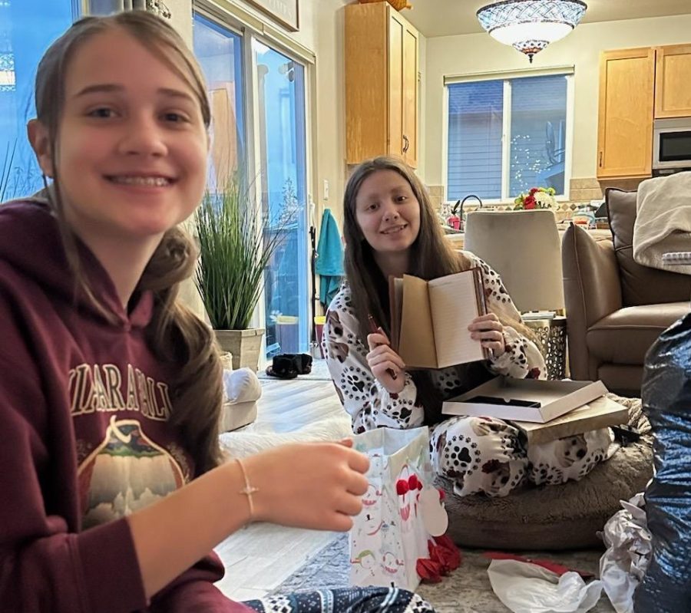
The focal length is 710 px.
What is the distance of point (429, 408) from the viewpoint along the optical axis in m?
1.76

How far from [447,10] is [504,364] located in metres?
4.53

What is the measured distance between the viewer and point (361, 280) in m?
1.75

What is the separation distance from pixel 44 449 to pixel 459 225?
4994mm

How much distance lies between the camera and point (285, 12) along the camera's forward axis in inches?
164

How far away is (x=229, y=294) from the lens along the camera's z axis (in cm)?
296

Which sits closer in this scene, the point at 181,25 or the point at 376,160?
the point at 376,160

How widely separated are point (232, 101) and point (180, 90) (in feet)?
11.2

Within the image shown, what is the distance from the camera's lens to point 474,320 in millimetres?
1530

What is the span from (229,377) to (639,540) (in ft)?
5.30

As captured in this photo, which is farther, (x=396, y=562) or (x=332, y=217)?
(x=332, y=217)

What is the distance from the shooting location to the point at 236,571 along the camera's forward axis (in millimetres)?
1531

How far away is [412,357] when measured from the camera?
62.2 inches

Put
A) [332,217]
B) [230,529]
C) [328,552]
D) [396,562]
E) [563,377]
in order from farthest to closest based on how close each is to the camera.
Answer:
1. [332,217]
2. [563,377]
3. [328,552]
4. [396,562]
5. [230,529]

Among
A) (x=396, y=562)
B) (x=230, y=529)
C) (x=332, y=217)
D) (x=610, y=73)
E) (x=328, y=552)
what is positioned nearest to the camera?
(x=230, y=529)

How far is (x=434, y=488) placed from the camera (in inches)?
58.1

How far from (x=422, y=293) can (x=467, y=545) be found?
60 centimetres

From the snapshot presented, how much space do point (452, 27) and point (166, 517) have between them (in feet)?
19.9

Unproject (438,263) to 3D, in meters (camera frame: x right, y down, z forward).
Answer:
(0.23, -0.10, 1.72)

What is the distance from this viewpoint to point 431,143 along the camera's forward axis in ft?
21.0

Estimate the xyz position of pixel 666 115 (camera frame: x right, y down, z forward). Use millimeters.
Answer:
(2538, -1510, 5594)

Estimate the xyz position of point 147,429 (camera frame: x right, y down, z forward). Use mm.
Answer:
(-199, 123, 710)

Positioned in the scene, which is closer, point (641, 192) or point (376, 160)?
point (376, 160)
